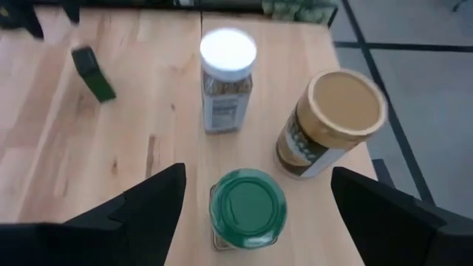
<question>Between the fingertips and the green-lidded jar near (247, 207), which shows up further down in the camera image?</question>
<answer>the green-lidded jar near (247, 207)</answer>
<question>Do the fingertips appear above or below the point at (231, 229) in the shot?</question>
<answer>above</answer>
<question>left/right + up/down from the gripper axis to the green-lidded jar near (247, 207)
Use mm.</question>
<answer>left: 5 mm, then down: 30 mm</answer>
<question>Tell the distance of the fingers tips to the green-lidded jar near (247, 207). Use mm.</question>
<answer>roughly 34 mm</answer>
